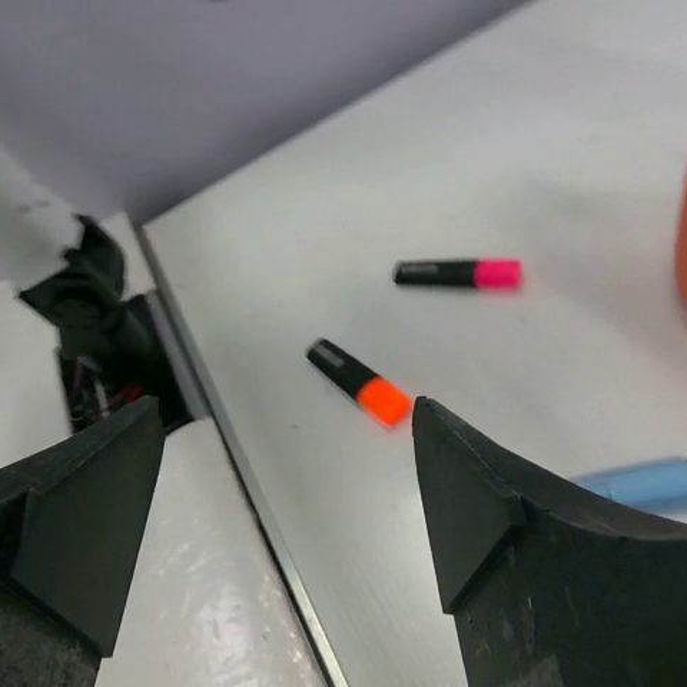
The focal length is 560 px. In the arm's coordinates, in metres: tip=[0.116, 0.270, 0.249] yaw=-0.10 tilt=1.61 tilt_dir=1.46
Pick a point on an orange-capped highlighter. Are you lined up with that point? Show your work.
Orange-capped highlighter: pixel (367, 387)
Spot straight below the gripper: (446, 642)
Error right in the image ≈ -0.029 m
Error up in the image ≈ 0.173 m
Image right, in the arm's axes = (cos(yaw), sin(yaw)) = (cos(-0.10), sin(-0.10)) = (0.995, -0.100)
Image up, in the arm's axes = (-sin(yaw), cos(yaw)) = (0.100, 0.995)
Move = error right × image right + error up × image up = -0.029 × (0.995, -0.100) + 0.173 × (0.100, 0.995) = (-0.012, 0.175) m
New position = tip + move = (0.116, 0.270) + (-0.012, 0.175) = (0.104, 0.445) m
Length of the move = √((-0.012)² + 0.175²) = 0.175 m
Lined up (within 0.02 m)? 0.175 ≥ 0.02, so no
